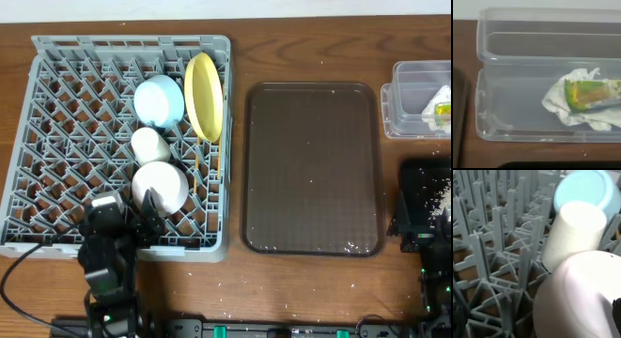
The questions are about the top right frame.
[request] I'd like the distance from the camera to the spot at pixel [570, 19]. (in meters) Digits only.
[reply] 0.403
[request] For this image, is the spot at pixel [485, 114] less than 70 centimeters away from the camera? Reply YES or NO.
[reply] YES
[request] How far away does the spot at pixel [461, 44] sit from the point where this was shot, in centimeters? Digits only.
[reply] 51.4
